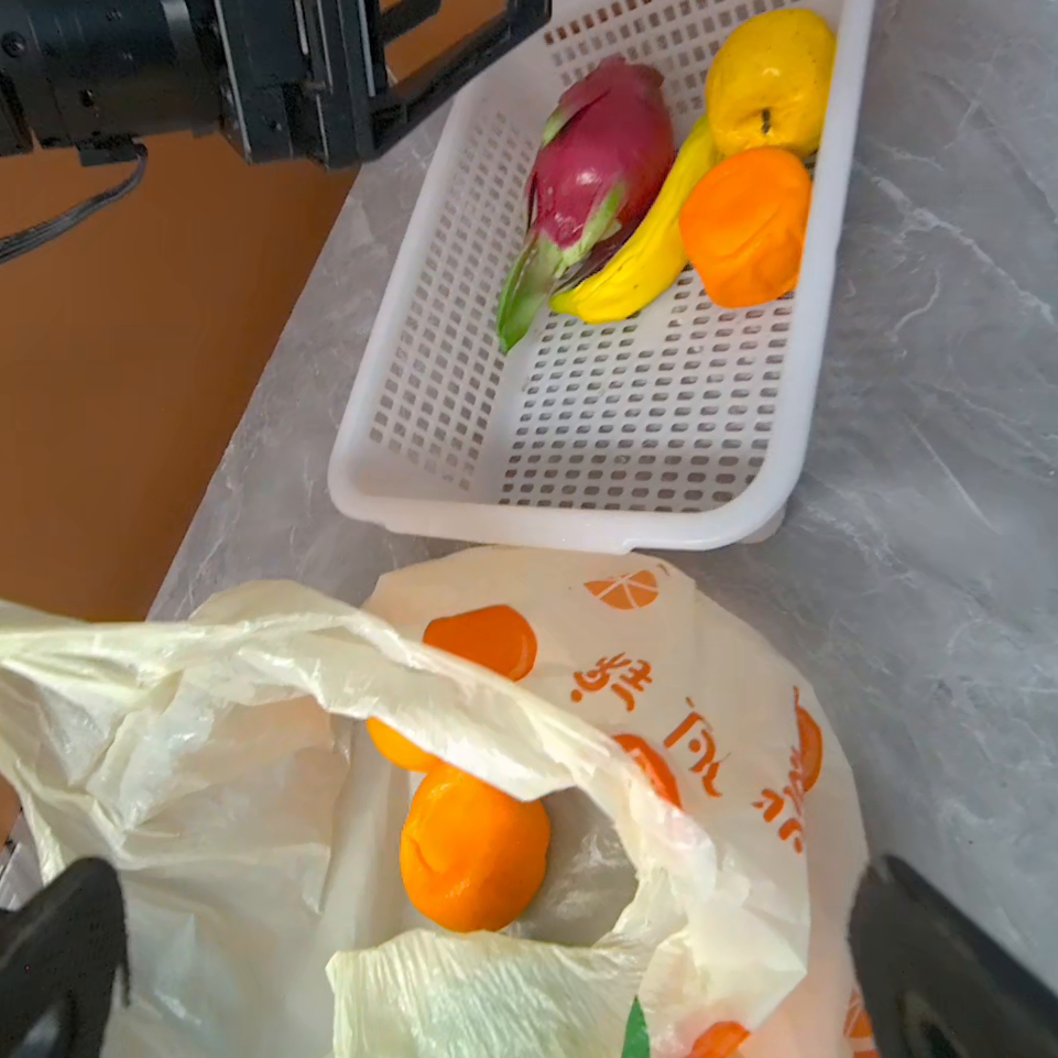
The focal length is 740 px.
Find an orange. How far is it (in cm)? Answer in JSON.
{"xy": [476, 838], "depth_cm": 34.2}
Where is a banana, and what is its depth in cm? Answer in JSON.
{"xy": [608, 296], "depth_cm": 45.6}
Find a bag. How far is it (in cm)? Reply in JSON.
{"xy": [696, 907], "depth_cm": 21.4}
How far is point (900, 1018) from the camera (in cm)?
8.4
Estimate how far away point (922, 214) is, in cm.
39.1
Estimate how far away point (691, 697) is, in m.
0.257
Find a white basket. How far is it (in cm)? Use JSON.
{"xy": [622, 439], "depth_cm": 43.9}
